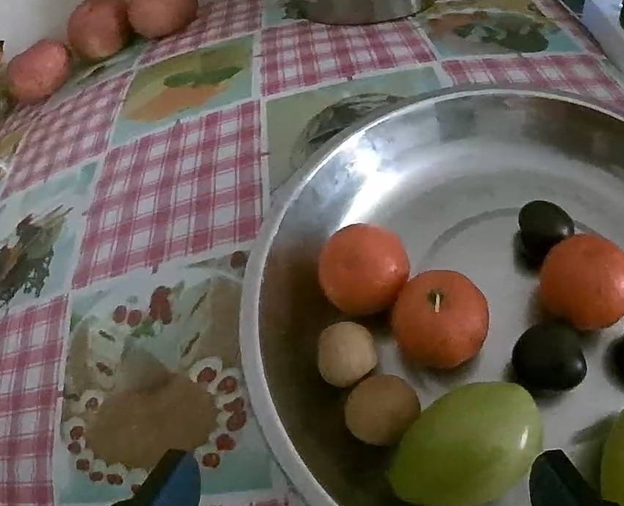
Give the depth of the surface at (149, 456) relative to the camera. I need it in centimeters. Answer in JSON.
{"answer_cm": 16.9}
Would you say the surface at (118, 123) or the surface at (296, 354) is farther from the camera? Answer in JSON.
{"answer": "surface at (118, 123)"}
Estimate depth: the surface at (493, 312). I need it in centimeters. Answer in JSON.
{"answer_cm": 17.2}
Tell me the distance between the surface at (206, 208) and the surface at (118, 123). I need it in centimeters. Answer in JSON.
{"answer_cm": 14.7}
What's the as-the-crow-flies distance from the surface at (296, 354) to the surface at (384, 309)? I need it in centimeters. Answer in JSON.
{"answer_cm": 4.2}
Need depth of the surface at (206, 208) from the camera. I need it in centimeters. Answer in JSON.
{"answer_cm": 24.3}
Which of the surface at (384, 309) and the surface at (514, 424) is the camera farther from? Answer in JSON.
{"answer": "surface at (384, 309)"}
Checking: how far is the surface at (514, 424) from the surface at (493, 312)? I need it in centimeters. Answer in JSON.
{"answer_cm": 6.3}
